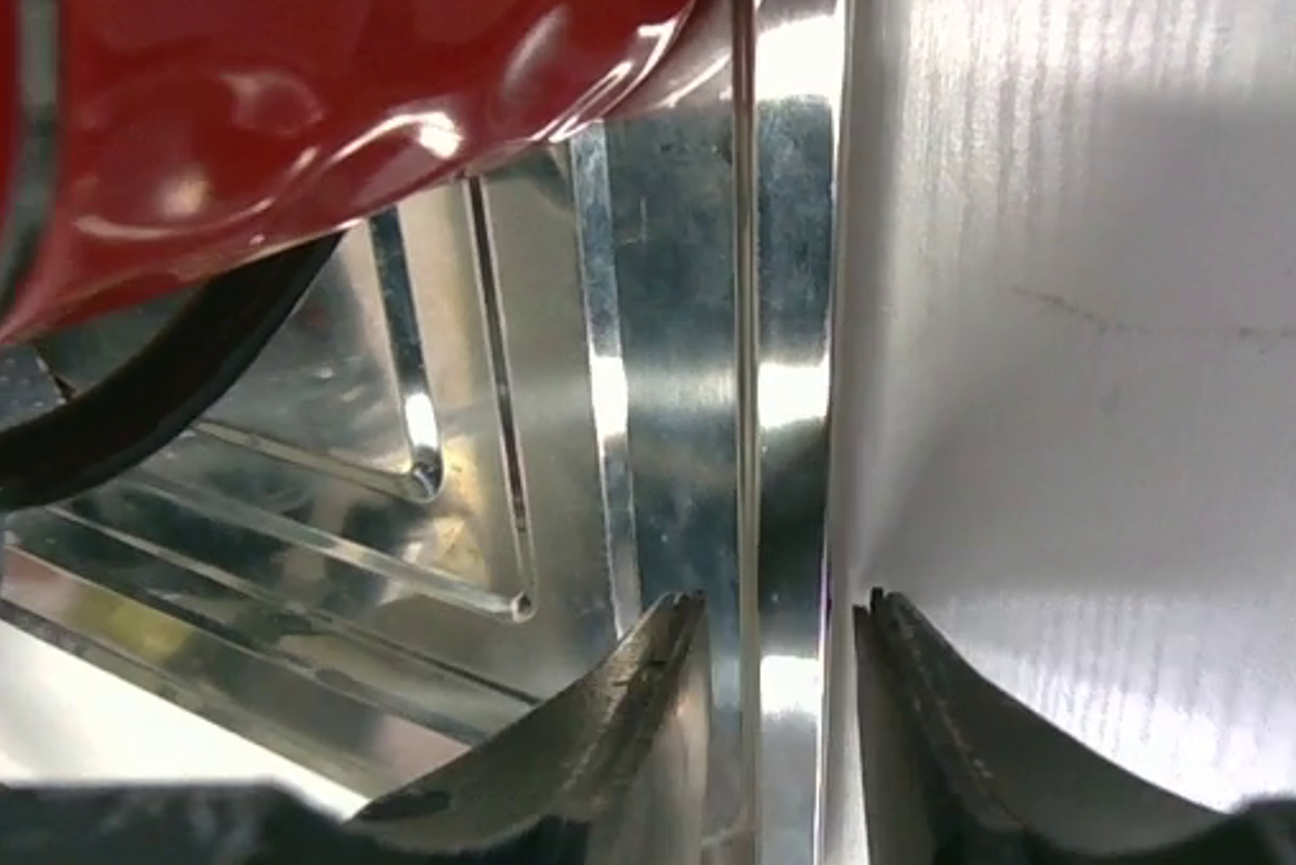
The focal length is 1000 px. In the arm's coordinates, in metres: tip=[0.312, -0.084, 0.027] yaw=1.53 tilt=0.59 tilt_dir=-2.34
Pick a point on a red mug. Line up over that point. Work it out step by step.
Red mug: pixel (225, 65)
Spot straight below the gripper: (802, 597)
Offset right in the picture ≈ -0.011 m
Offset up in the picture ≈ 0.081 m
Picture right, in the arm's axes = (cos(yaw), sin(yaw)) = (cos(1.53), sin(1.53)) = (0.041, 0.999)
Picture up, in the arm's axes = (-sin(yaw), cos(yaw)) = (-0.999, 0.041)
Move = offset right · picture right + offset up · picture up = -0.011 · (0.041, 0.999) + 0.081 · (-0.999, 0.041) = (-0.081, -0.008) m
Goal = tip + move = (0.312, -0.084) + (-0.081, -0.008) = (0.231, -0.092) m
Distance to move = √((-0.081)² + (-0.008)²) = 0.081 m
Lined up before moving (within 0.02 m)? 0.081 ≥ 0.02, so no
